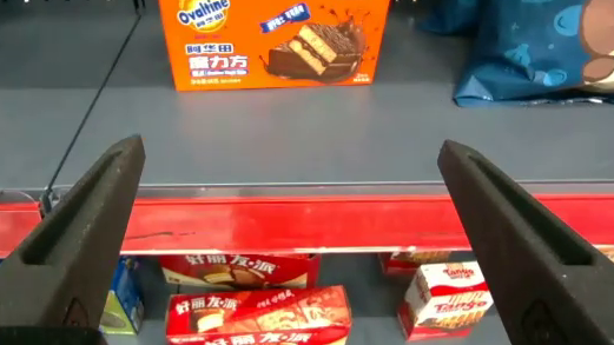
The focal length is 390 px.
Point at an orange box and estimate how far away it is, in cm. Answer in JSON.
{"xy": [275, 20], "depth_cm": 30.4}
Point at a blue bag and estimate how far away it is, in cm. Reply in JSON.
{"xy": [552, 26], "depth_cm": 28.5}
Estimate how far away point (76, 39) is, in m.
0.41
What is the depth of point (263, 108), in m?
0.33
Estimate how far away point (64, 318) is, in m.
0.07
